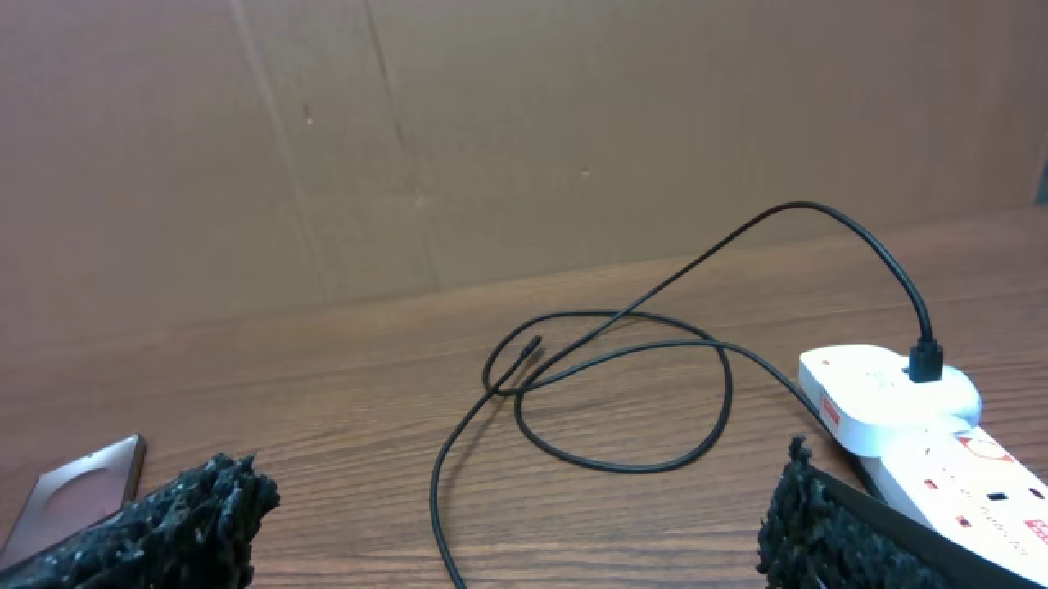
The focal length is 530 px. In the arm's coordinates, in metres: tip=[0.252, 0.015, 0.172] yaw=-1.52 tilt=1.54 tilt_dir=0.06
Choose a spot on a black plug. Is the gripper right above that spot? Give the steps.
Black plug: pixel (926, 352)
Going straight down, the gripper lands: below the picture
Error right in the picture ≈ 0.196 m
Error up in the picture ≈ 0.169 m
Picture right, in the arm's axes = (cos(yaw), sin(yaw)) = (cos(-1.52), sin(-1.52)) = (0.051, -0.999)
Picture up, in the arm's axes = (-sin(yaw), cos(yaw)) = (0.999, 0.051)
Move = error right · picture right + error up · picture up = 0.196 · (0.051, -0.999) + 0.169 · (0.999, 0.051) = (0.179, -0.187) m
Target = tip + move = (0.252, 0.015) + (0.179, -0.187) = (0.431, -0.172) m
Distance to move = √(0.179² + (-0.187)²) = 0.259 m
Lined up (within 0.02 m)? 0.259 ≥ 0.02, so no
